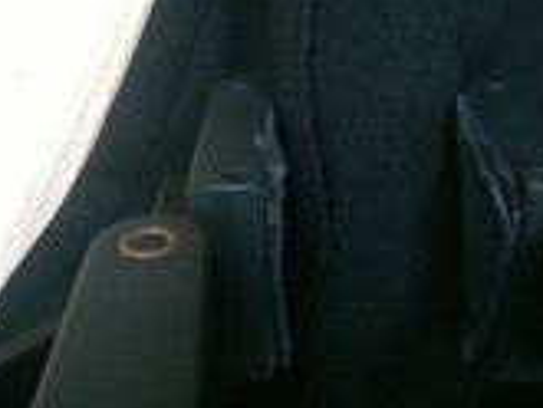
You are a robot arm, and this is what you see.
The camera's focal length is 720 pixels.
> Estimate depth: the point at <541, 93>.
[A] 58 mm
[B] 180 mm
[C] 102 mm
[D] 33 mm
C
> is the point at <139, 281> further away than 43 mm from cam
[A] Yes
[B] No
A
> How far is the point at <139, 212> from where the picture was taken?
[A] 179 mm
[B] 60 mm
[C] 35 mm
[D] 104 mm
D
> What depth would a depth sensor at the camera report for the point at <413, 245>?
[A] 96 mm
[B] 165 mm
A
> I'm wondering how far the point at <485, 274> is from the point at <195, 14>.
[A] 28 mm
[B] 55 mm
B
